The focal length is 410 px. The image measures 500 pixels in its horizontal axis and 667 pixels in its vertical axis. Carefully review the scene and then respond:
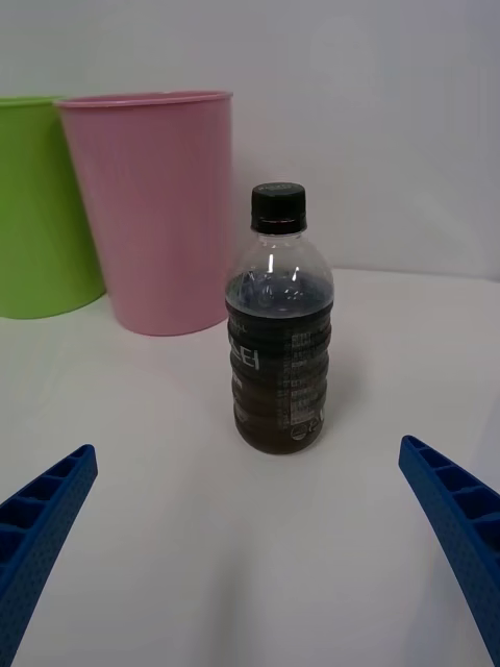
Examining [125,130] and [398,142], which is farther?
[398,142]

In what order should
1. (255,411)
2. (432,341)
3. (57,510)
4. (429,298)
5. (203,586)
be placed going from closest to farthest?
(57,510)
(203,586)
(255,411)
(432,341)
(429,298)

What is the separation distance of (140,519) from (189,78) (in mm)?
477

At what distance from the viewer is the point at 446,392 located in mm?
351

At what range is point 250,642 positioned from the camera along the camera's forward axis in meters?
0.20

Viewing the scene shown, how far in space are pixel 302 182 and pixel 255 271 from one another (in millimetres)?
333

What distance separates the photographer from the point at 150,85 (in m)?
0.49

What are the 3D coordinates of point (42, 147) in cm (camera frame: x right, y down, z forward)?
(-20.2, -18.7, 40.1)

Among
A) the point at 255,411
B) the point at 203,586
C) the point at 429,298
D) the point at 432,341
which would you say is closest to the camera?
the point at 203,586

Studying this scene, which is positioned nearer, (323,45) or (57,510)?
(57,510)

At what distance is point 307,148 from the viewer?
1.633ft

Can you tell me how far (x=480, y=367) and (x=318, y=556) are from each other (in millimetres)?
247

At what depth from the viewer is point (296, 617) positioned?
211 mm

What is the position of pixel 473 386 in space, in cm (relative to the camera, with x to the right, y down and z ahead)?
(20.0, 4.3, 35.7)

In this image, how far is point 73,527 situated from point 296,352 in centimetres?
17.9

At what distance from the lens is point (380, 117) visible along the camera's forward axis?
1.514 ft

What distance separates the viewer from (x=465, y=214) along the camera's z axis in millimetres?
497

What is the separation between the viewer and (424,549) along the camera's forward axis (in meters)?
0.24

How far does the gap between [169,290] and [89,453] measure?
29.2 centimetres

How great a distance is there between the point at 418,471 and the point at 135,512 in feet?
0.66

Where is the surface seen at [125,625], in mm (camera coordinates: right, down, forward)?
(-62, 150, 210)

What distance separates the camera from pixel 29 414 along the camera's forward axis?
34.7 centimetres

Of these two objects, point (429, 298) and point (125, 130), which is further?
point (429, 298)
